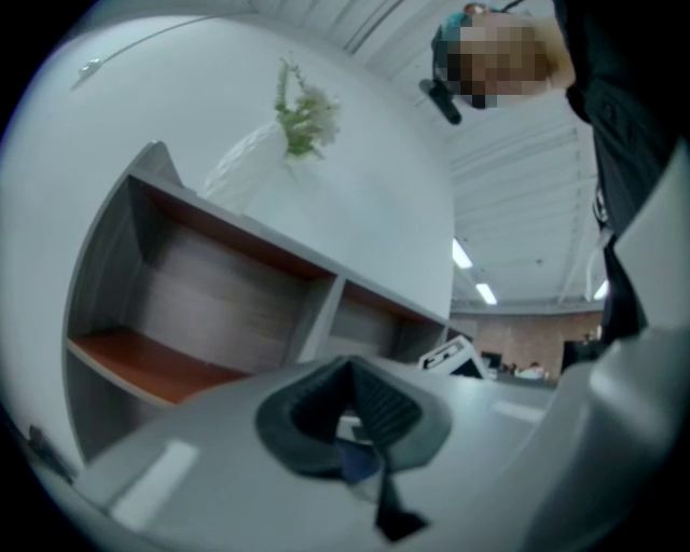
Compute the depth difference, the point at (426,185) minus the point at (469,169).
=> -22.5 inches.
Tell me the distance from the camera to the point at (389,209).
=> 18.9 inches.
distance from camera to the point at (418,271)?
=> 20.9 inches.
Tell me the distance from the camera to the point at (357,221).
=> 15.9 inches.
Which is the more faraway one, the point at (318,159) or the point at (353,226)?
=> The point at (353,226).
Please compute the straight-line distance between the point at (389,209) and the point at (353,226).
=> 6.7 inches.
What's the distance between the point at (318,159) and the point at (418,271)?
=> 17.7 inches.
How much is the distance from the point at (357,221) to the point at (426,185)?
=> 20.1 inches.
